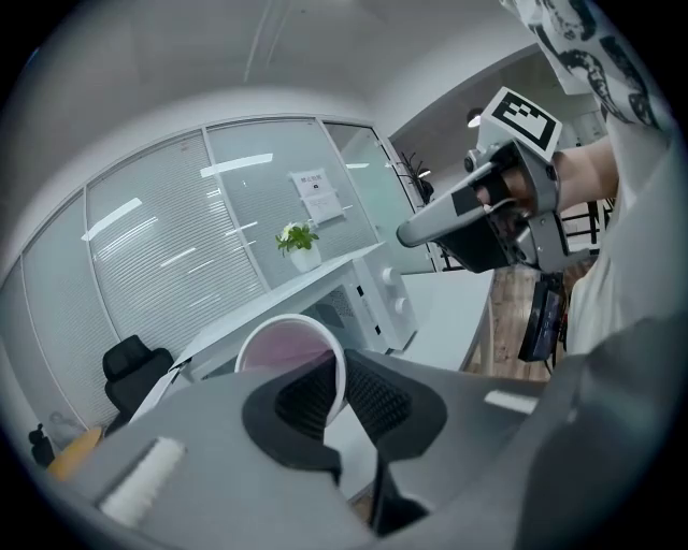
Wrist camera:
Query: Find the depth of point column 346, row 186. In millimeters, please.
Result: 1433 millimeters from the camera.
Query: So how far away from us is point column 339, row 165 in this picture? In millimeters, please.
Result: The depth is 1408 millimeters.
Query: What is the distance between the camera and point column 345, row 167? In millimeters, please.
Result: About 1435 millimeters from the camera.
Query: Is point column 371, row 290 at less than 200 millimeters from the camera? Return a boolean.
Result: false
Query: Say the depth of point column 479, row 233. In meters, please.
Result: Roughly 0.122 meters from the viewpoint.
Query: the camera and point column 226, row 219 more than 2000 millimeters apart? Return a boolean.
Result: false
